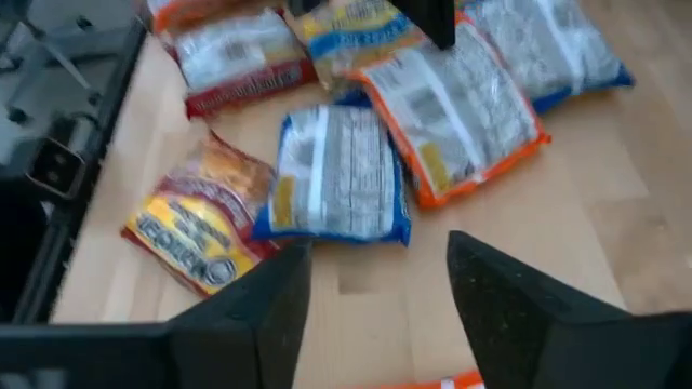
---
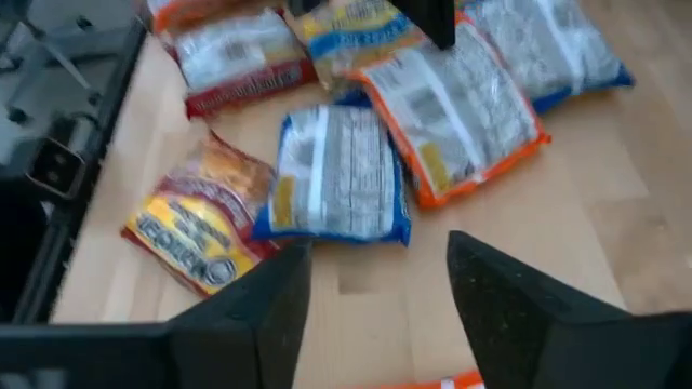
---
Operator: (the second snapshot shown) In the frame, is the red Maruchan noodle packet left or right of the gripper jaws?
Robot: left
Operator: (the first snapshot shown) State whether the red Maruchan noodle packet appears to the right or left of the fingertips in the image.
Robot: left
